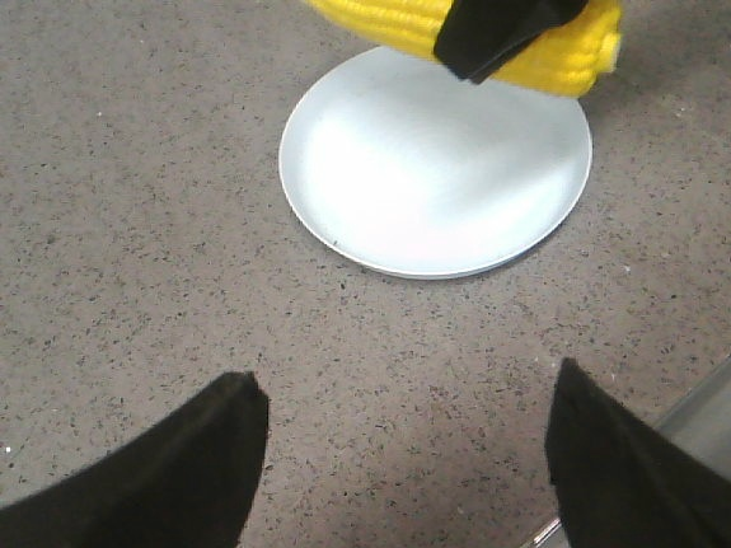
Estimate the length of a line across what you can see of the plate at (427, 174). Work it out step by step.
True span ≈ 17.8 cm
Edge pixels: (283, 132), (570, 211)
Span in the image = √((570 - 283)² + (211 - 132)²) = 298 px
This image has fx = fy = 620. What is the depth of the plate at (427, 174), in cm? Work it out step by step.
Distance from the camera = focal length × true span / span in the image = 620 × 17.8 / 298 = 37.0 cm
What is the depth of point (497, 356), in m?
0.32
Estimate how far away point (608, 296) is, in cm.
33.1
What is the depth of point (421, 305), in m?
0.34
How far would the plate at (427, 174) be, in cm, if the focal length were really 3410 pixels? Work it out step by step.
Distance from the camera = focal length × true span / span in the image = 3410 × 17.8 / 298 = 203.7 cm
